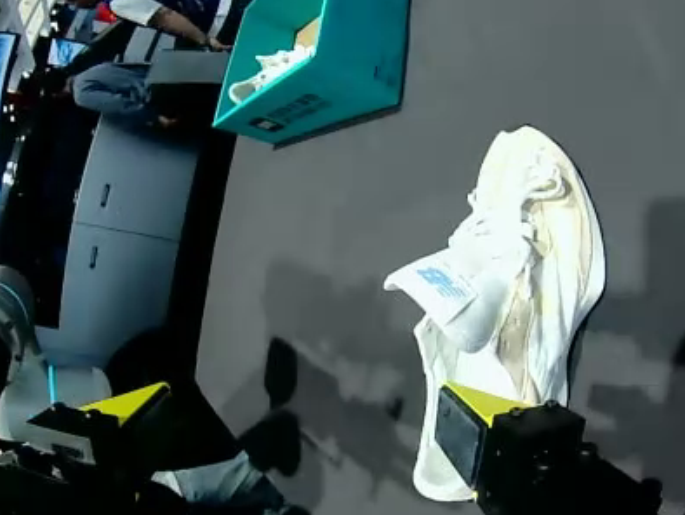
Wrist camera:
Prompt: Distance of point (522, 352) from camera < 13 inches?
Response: Yes.

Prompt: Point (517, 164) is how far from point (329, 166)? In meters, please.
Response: That's roughly 0.362 meters.

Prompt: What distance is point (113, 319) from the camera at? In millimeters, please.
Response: Roughly 2205 millimeters.

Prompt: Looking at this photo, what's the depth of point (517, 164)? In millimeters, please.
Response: Around 247 millimeters.

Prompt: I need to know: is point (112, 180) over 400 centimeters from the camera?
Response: No.

